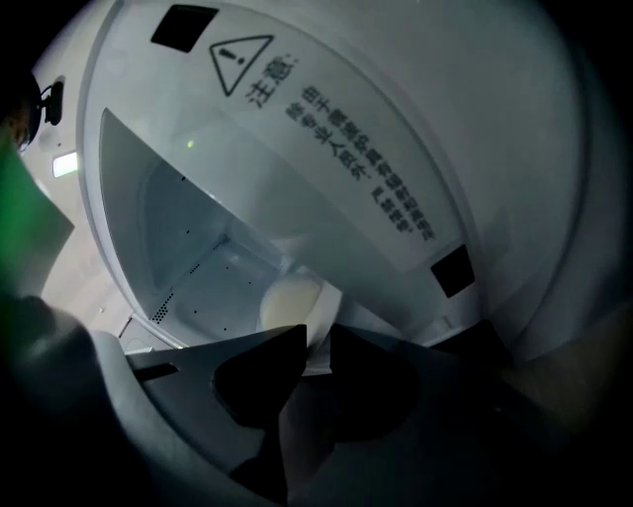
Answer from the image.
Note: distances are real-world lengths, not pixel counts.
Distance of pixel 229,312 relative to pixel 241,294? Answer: Somewhere around 5.2 centimeters.
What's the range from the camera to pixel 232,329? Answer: It's 23.6 centimeters away.
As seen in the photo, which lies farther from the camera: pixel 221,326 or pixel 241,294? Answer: Pixel 241,294, I'd say.
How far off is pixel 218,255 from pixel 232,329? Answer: Just about 16.9 centimeters.
